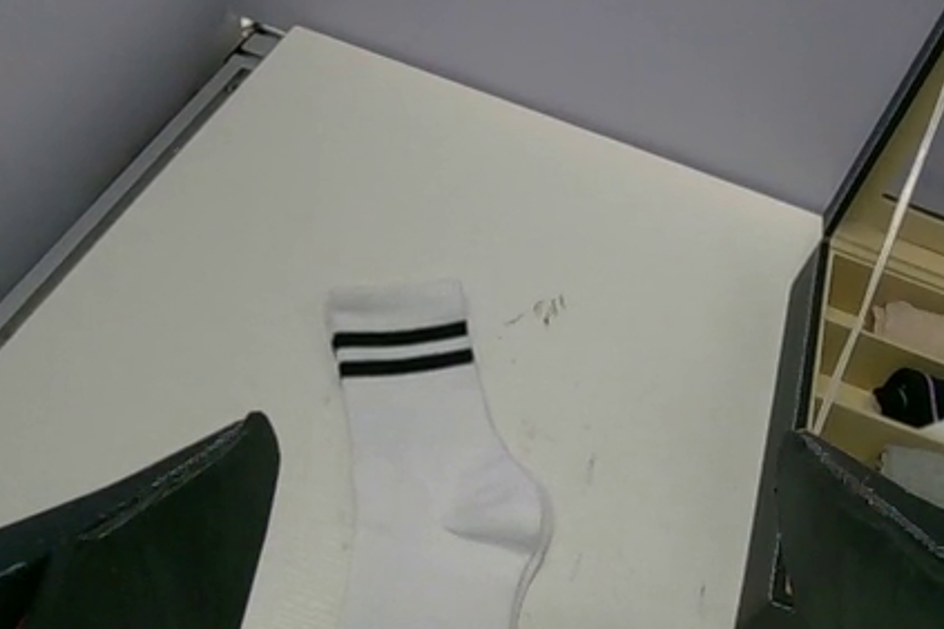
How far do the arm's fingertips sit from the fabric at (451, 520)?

28.1 cm from the fingertips.

